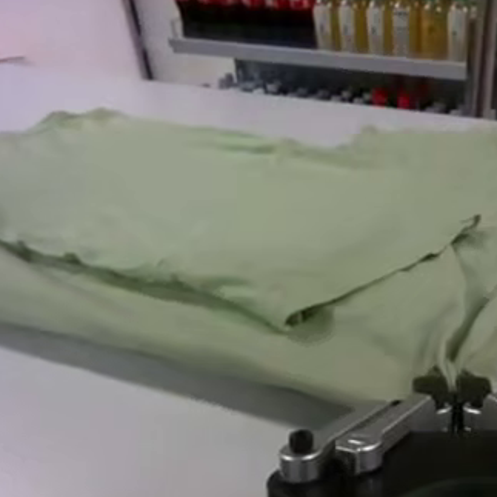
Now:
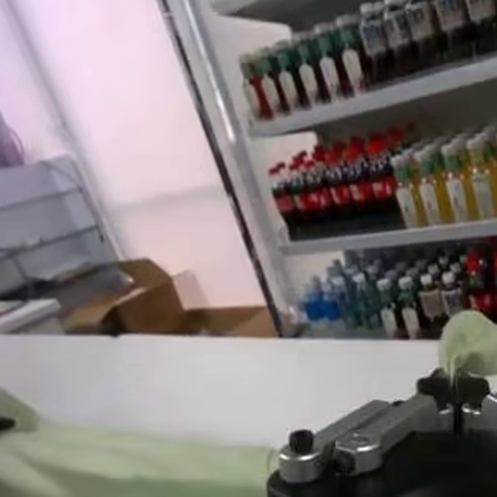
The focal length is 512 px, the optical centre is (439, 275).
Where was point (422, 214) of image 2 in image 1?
[336, 37]
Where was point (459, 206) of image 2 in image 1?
[375, 37]
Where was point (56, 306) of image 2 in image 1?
out of view
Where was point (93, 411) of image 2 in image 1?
[20, 113]
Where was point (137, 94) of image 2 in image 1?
out of view
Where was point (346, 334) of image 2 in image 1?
hidden
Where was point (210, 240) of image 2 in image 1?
[58, 24]
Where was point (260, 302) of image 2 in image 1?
hidden
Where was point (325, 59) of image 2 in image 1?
out of view
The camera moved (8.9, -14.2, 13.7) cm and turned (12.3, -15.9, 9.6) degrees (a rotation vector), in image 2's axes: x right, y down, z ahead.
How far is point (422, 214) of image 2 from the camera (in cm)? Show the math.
In image 1: (336, 37)
Lens distortion: small
Corrected for the turn = (336, 37) rotated by (-12.3, 15.9, -9.6) degrees = (455, 171)
Disparity in y = 171 - 214 = -43 px
Pixels from centre = 171 - 275 = -104 px
Depth = (focal length * move down - pixels from centre * move ahead) / disparity = (512 * (-14.2) - (-104) * 13.7) / (-43) = (-7270.4 - (-1424.8)) / (-43) = -5845.6 / (-43) = 135.9 cm
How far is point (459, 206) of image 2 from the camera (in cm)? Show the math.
In image 1: (375, 37)
Lens distortion: small
Corrected for the turn = (375, 37) rotated by (-12.3, 15.9, -9.6) degrees = (490, 162)
Disparity in y = 162 - 206 = -44 px
Pixels from centre = 162 - 275 = -113 px
Depth = (focal length * move down - pixels from centre * move ahead) / disparity = (512 * (-14.2) - (-113) * 13.7) / (-44) = (-7270.4 - (-1548.1)) / (-44) = -5722.3 / (-44) = 130.1 cm
